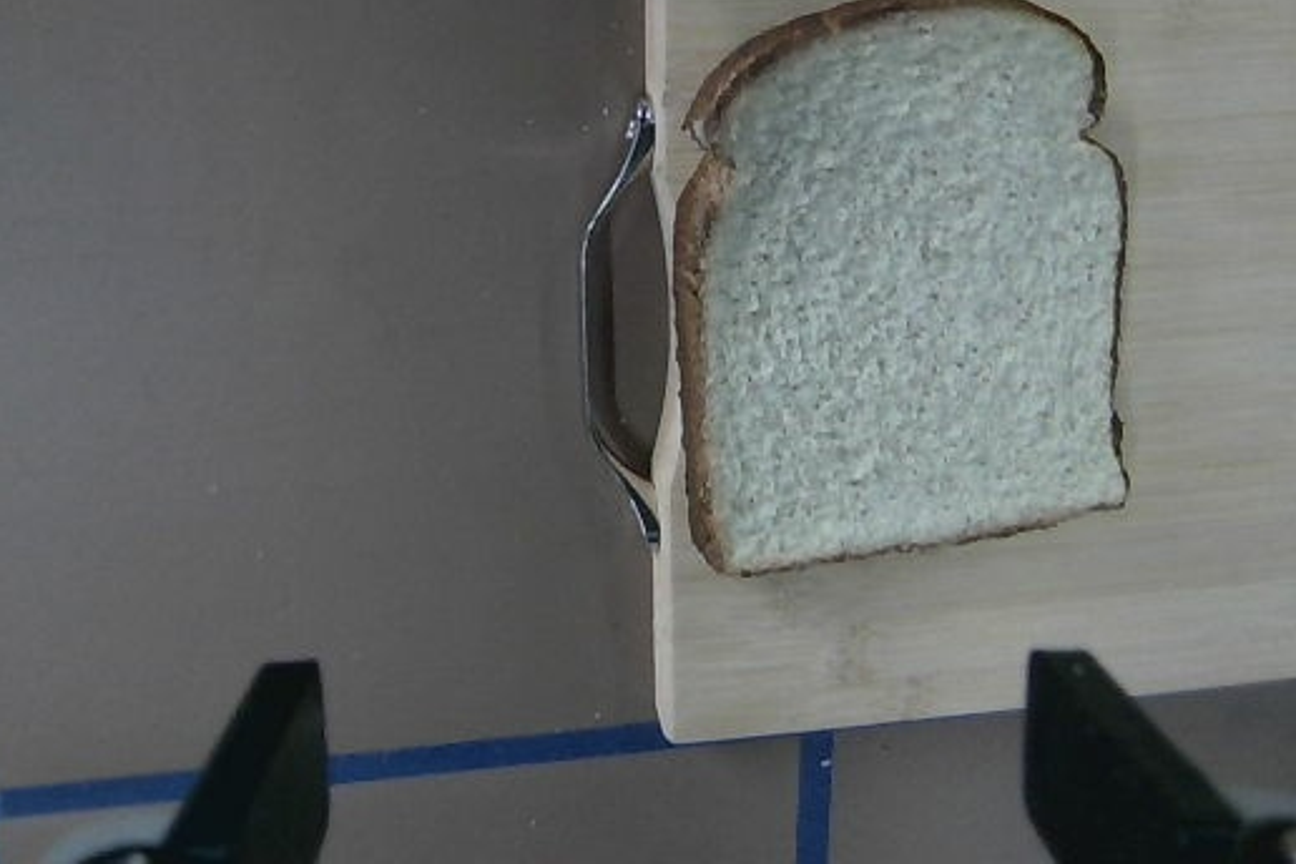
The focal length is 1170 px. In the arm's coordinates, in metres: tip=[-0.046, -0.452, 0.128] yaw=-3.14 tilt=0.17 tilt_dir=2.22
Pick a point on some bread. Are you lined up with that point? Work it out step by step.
Bread: at (902, 212)
Where the gripper would land: (569, 355)
Offset right in the picture ≈ 0.074 m
Offset up in the picture ≈ 0.040 m
Picture right, in the arm's axes = (cos(yaw), sin(yaw)) = (cos(-3.14), sin(-3.14)) = (-1.000, -0.002)
Picture up, in the arm's axes = (-sin(yaw), cos(yaw)) = (0.002, -1.000)
Move = offset right × picture right + offset up × picture up = 0.074 × (-1.000, -0.002) + 0.040 × (0.002, -1.000) = (-0.074, -0.040) m
Target = tip + move = (-0.046, -0.452) + (-0.074, -0.040) = (-0.120, -0.492) m
Length of the move = √((-0.074)² + (-0.040)²) = 0.084 m
Lined up (within 0.02 m)? 0.084 ≥ 0.02, so no
